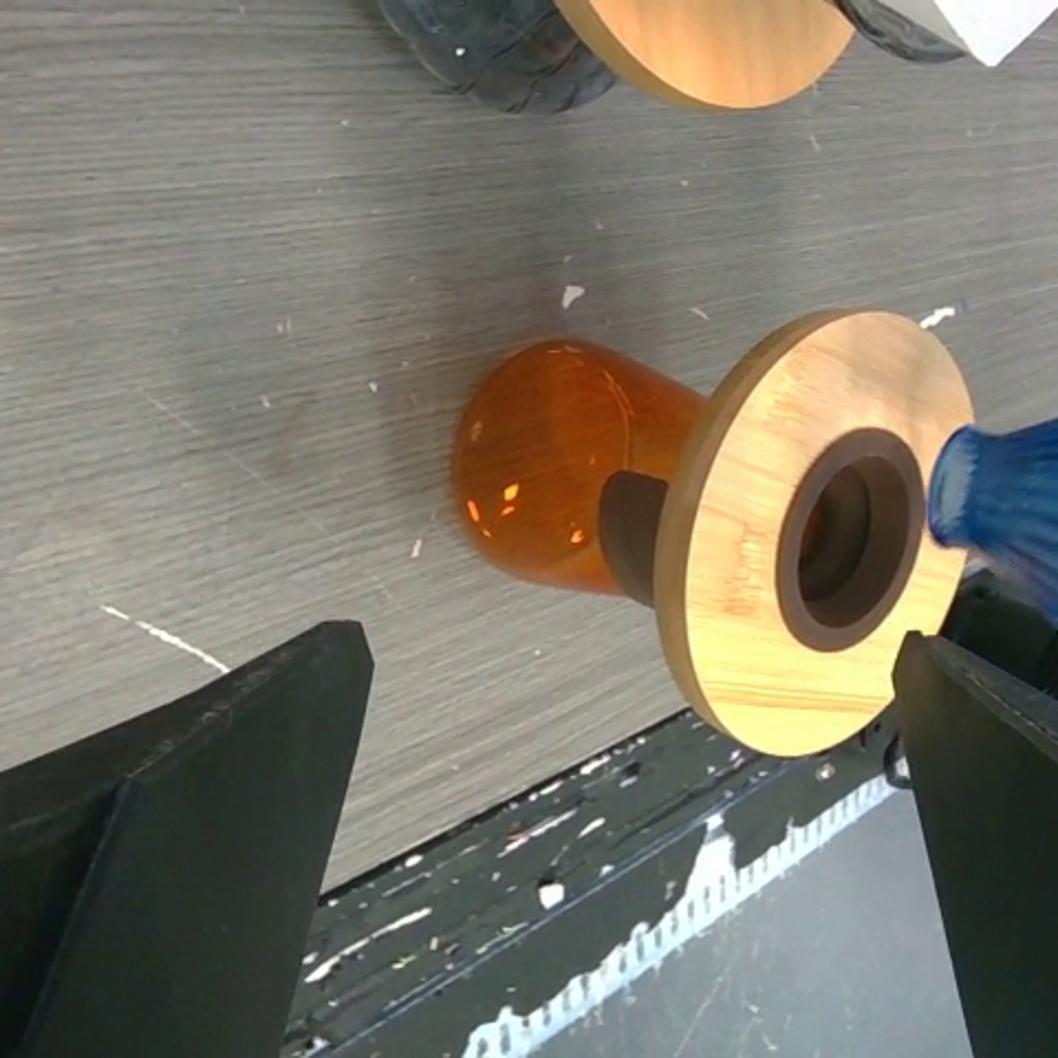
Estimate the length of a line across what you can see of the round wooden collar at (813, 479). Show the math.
Real span ≈ 11.6 cm
Opposite edges: (800, 753), (821, 313)
Span in the image = √((821 − 800)² + (753 − 313)²) = 441 px
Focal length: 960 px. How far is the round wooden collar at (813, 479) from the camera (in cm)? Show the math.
Depth = focal length × real span / span in the image = 960 × 11.6 / 441 = 25.3 cm
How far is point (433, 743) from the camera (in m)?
0.352
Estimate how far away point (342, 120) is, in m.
0.279
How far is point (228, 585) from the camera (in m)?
0.289
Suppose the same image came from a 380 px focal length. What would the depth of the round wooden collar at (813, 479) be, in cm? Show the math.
Depth = focal length × real span / span in the image = 380 × 11.6 / 441 = 10.0 cm
